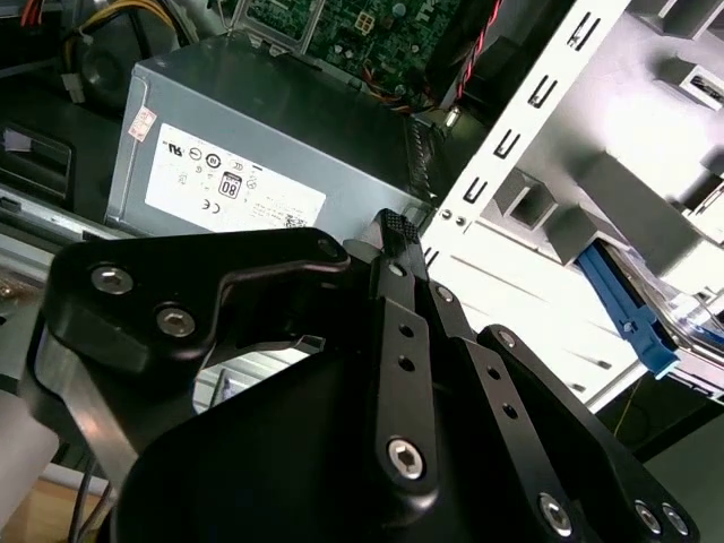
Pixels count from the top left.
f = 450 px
So which is further, the disk at (632, 320) or the spot at pixel (208, 347)?
the disk at (632, 320)

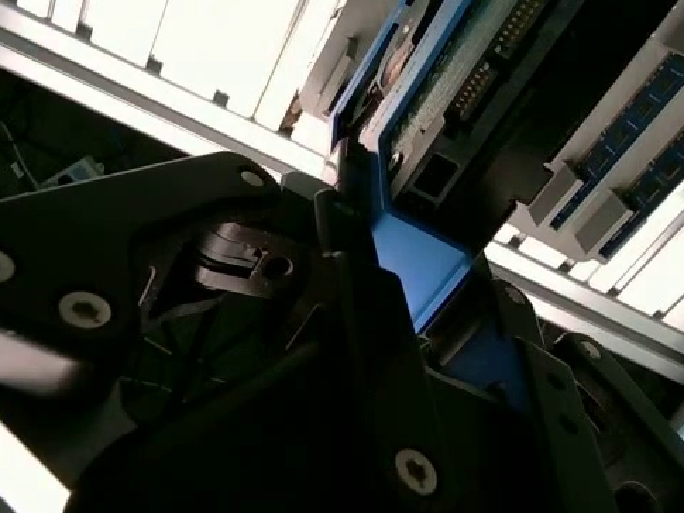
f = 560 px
So which is further, the spot at pixel (672, 271) or the disk at (495, 30)?
the spot at pixel (672, 271)

